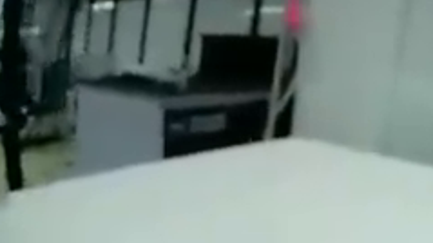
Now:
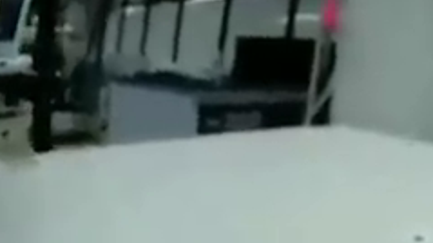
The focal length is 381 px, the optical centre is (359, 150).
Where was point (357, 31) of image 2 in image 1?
[320, 32]
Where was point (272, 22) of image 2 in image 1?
[238, 16]
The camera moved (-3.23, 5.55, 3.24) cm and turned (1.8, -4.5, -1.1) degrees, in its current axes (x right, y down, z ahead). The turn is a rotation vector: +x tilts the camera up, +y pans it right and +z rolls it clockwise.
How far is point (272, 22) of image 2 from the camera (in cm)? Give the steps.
Match in image 1: (238, 16)
Lens distortion: too large to triangulate
Depth by eye: about 283.9 cm
